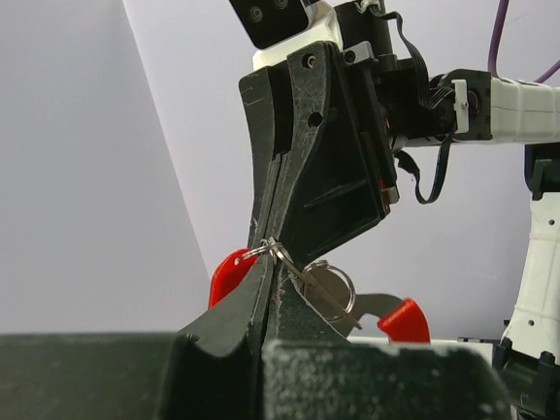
### The spot at (x=115, y=306) or the spot at (x=542, y=398), farther from camera?
The more distant is the spot at (x=115, y=306).

### Tell me the distance from the viewpoint to the spot at (x=518, y=105). In cm, please.
Maybe 35.5 centimeters.

### What distance separates the spot at (x=548, y=177) from the camera (cm)?
It's 43.6 centimeters away.

### Estimate the true distance between the spot at (x=548, y=177) and the spot at (x=542, y=398). In cm, please.
roughly 25.0 centimeters

### How far is the spot at (x=181, y=194) located from the spot at (x=180, y=27) (cm)?
About 41.7 centimeters.

### For this image, determine the depth of the spot at (x=181, y=194). In cm, please.
Its depth is about 106.5 centimeters.

